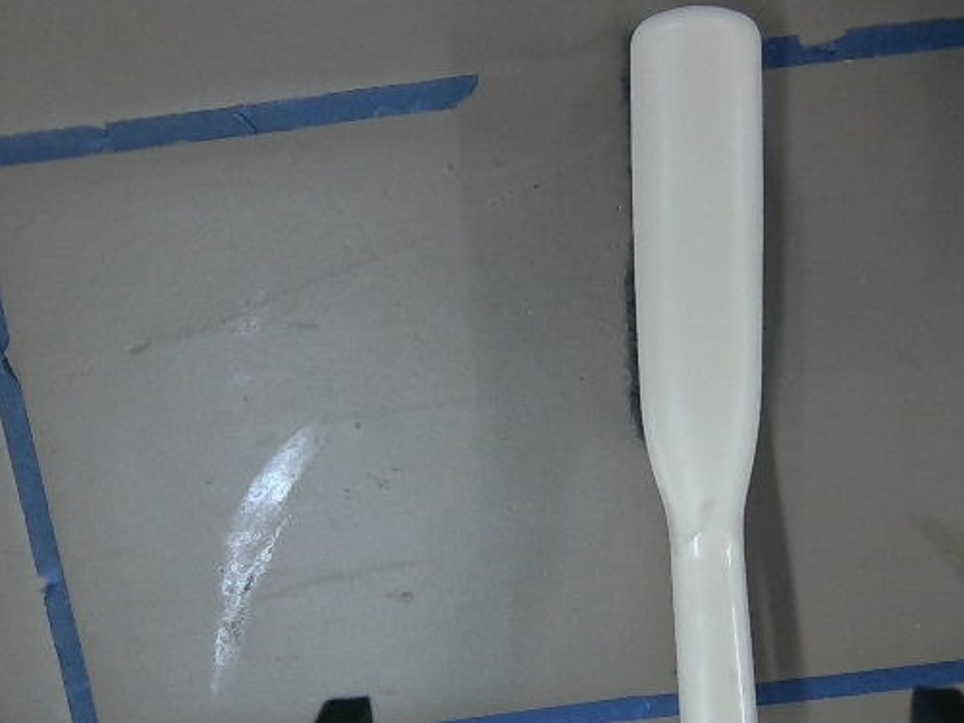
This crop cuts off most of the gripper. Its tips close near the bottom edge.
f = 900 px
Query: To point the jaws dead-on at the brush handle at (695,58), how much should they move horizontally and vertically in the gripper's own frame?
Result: Move the gripper 2 centimeters to the right and 14 centimeters up.
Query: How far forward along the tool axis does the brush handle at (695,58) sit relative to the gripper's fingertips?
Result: It's 12 centimeters.
